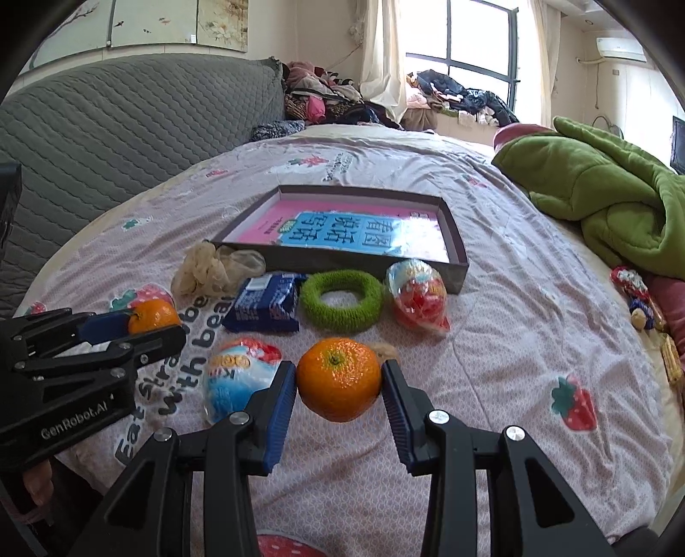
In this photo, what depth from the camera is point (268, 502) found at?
4.57 inches

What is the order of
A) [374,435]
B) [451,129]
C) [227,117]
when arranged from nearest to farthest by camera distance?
[374,435] < [227,117] < [451,129]

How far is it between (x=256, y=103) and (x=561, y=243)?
1.57 meters

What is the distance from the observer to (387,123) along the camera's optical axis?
1904 millimetres

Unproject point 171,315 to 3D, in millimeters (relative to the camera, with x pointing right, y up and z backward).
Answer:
(-106, -9, -141)

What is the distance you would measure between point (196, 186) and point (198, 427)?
0.61 meters

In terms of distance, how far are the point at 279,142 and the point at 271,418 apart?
110.2cm

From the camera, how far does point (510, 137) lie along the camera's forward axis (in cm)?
62.5

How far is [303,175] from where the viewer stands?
1.846 ft

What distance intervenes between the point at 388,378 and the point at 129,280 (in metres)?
0.36

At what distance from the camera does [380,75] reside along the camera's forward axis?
1751 millimetres

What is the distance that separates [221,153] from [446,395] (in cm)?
126.7

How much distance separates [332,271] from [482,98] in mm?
3041

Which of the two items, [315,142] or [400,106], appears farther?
[400,106]

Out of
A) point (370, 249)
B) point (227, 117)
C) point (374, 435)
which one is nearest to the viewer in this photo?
point (374, 435)

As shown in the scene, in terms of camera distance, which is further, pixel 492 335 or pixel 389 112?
pixel 389 112

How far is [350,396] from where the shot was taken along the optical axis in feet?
0.34

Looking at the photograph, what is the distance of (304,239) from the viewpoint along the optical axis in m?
0.34

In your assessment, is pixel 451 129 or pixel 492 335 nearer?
pixel 492 335

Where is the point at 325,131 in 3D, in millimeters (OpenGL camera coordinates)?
(-83, 944, -1255)

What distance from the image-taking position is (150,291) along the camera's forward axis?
0.846ft

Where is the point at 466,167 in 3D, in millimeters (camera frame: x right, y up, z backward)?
(388, 408, -668)

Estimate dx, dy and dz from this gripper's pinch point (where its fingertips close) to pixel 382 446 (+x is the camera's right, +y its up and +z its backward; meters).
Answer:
(0.027, -0.058, -0.021)

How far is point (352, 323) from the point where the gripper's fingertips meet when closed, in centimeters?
8.0

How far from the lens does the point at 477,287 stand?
0.27 metres

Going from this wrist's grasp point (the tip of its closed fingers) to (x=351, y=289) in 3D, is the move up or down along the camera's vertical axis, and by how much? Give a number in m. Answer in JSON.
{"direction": "up", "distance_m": 0.046}

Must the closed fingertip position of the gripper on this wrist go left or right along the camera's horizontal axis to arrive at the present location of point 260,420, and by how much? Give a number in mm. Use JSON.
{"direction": "left", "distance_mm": 26}
